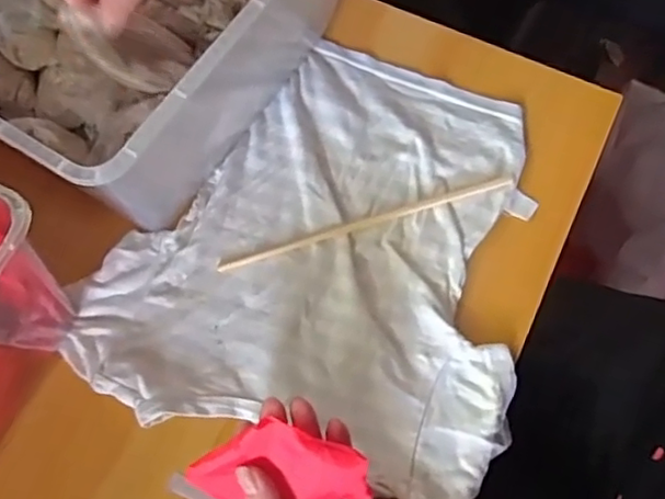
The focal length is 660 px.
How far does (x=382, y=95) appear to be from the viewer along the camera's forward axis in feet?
1.755

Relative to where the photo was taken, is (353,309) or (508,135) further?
(508,135)

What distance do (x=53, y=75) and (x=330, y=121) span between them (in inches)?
8.16

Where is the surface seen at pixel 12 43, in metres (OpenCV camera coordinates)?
(-0.238, -0.153, 0.492)

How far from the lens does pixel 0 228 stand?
369 millimetres

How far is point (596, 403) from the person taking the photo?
0.469 m

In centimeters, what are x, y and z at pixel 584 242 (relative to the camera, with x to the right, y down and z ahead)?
(35.4, -0.9, 92.6)

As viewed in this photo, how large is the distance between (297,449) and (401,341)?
126mm

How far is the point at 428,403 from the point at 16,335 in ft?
0.927

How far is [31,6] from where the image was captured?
1.648ft

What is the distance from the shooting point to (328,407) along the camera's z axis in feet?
1.426

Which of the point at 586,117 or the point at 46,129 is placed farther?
the point at 586,117

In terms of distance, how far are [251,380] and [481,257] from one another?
7.38 inches

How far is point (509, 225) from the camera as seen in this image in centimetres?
49.4

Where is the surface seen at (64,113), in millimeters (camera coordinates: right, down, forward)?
(-192, -97, 474)

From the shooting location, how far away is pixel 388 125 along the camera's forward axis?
0.521 metres

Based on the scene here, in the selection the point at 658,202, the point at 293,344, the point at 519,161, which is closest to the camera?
the point at 293,344

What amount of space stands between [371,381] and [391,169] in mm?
163

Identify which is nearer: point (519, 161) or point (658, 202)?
point (519, 161)

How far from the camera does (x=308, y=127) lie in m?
0.518

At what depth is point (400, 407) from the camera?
44.1 cm

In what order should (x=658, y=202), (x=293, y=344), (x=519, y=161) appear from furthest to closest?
(x=658, y=202), (x=519, y=161), (x=293, y=344)

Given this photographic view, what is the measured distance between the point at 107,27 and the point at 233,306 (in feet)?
0.659
